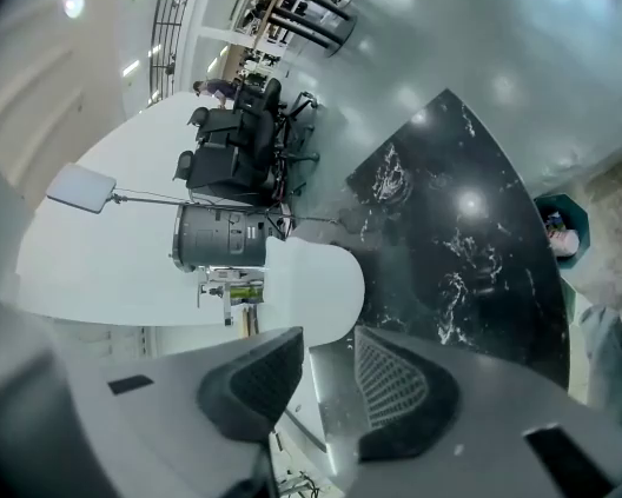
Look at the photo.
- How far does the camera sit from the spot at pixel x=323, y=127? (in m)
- 1.4m
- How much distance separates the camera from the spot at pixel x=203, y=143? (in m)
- 1.7m
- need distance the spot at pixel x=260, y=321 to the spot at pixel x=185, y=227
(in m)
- 1.2m
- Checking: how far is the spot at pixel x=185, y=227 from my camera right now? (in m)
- 1.3m
